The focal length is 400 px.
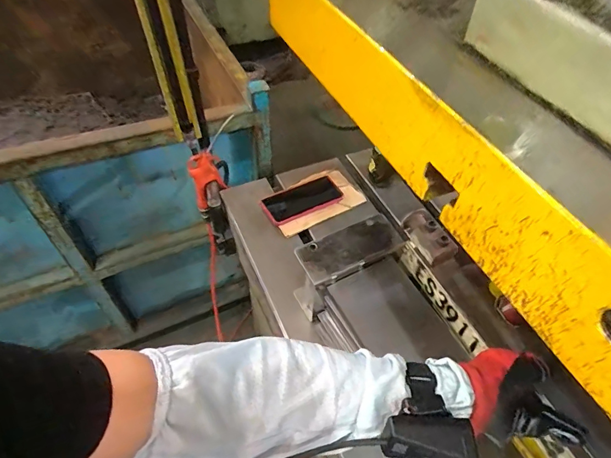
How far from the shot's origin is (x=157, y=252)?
4.396 ft

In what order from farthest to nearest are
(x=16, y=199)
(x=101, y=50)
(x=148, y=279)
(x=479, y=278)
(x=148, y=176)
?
(x=101, y=50) → (x=148, y=279) → (x=148, y=176) → (x=16, y=199) → (x=479, y=278)

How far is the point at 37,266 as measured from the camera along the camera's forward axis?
44.96 inches

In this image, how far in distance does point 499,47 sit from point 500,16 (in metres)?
0.022

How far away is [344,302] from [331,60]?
1.065ft

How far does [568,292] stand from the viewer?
0.229 meters

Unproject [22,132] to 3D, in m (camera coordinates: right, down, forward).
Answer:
(-1.175, -0.402, 1.736)

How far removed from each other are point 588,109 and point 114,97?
6.177ft

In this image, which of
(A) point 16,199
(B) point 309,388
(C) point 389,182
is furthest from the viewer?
(A) point 16,199

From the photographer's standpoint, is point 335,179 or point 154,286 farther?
point 154,286

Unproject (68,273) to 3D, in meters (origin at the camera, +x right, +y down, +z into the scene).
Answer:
(-0.686, 0.129, 1.203)

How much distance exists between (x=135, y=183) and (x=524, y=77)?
1020mm

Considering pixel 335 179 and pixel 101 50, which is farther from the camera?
pixel 101 50

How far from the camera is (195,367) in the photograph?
289 mm

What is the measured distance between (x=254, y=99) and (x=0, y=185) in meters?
0.604

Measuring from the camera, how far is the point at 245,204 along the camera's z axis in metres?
0.843

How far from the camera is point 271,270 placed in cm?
77.6

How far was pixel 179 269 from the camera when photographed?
147.1 cm

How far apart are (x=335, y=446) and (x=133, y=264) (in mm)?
1162

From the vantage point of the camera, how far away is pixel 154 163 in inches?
42.01

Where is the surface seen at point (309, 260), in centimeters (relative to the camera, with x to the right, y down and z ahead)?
(0.7, 4.7, 59.8)

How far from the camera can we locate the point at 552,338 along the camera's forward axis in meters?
0.252

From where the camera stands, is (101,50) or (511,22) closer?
(511,22)
